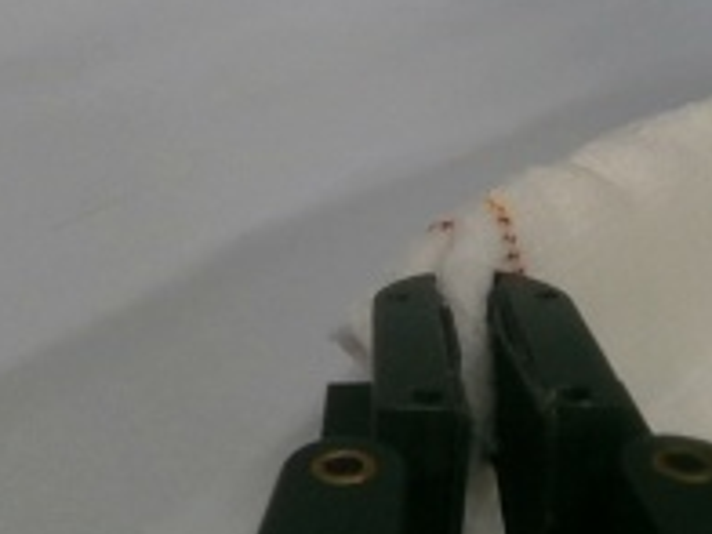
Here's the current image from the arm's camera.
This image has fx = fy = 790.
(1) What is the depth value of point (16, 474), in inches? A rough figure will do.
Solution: Around 5 inches
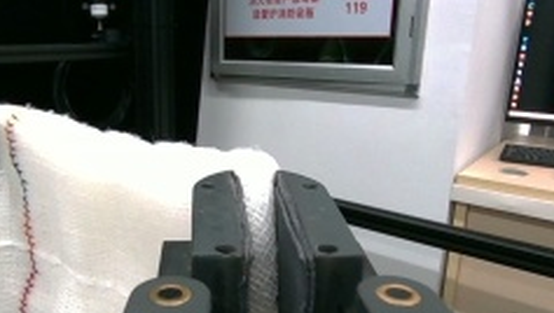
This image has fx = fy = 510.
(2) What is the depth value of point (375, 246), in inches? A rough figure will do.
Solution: Around 55 inches
